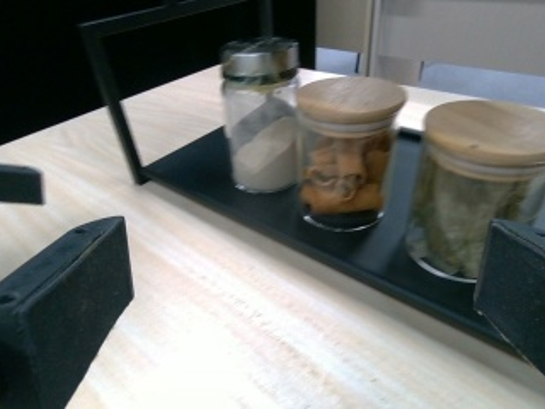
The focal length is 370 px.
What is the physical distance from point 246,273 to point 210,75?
1.520 feet

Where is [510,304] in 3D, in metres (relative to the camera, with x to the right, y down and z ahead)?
(0.053, 0.022, 0.083)

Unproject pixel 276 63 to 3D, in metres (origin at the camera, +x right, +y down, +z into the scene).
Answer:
(0.003, -0.101, 0.267)

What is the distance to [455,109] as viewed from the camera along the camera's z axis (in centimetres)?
21.4

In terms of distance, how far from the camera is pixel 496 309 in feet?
0.285

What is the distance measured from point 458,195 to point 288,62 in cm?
15.1

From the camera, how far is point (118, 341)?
0.667 ft

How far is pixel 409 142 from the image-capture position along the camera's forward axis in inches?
14.41

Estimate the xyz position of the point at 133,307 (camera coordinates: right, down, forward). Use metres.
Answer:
(-0.084, 0.062, 0.221)

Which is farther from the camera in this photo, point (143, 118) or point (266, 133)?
point (143, 118)

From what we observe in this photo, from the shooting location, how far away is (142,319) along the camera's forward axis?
21.3cm

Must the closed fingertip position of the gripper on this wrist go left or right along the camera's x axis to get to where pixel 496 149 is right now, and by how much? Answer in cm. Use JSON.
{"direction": "right", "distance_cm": 10.0}

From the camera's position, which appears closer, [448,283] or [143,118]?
[448,283]

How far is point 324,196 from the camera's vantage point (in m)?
0.258

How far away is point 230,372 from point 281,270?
7.4 centimetres

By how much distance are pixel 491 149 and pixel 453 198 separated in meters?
0.035

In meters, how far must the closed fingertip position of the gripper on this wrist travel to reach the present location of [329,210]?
0.152

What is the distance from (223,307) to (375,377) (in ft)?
0.294

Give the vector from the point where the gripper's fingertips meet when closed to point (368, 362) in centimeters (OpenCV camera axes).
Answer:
(4.1, 7.2, 7.1)

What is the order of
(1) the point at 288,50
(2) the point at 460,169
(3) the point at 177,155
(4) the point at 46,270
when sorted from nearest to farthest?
(4) the point at 46,270
(2) the point at 460,169
(1) the point at 288,50
(3) the point at 177,155

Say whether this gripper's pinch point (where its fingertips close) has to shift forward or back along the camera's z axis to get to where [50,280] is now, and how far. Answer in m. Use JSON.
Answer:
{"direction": "back", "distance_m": 0.048}

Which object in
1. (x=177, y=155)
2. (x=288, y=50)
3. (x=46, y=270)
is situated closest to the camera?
(x=46, y=270)

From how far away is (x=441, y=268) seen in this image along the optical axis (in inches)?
8.90

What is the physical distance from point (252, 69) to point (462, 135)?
0.149m

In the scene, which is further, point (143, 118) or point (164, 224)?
point (143, 118)

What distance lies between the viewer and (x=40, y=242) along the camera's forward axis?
10.82 inches

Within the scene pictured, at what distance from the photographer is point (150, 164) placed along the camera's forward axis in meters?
0.359
